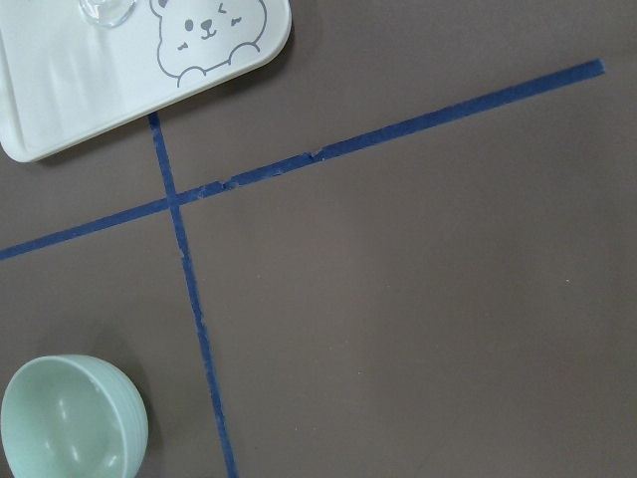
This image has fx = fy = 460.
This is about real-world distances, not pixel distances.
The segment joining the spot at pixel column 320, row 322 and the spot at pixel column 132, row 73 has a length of 26.6 cm.
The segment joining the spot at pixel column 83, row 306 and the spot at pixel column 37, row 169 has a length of 14.0 cm.
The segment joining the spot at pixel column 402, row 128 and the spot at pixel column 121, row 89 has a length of 24.9 cm.
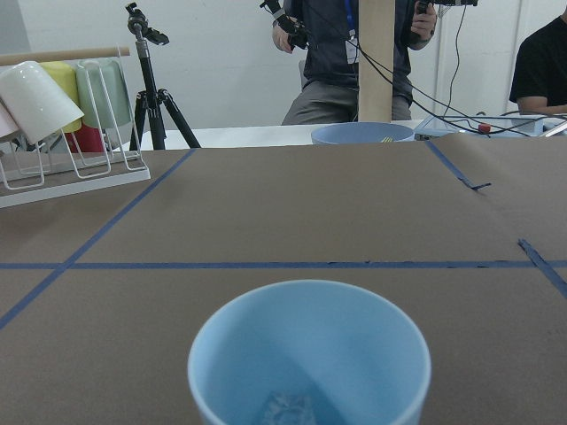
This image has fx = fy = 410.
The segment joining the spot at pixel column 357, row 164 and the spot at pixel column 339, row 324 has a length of 44.6 cm.
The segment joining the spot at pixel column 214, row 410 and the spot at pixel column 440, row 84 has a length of 263.2 cm.
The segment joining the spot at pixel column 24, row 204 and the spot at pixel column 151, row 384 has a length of 39.5 cm.
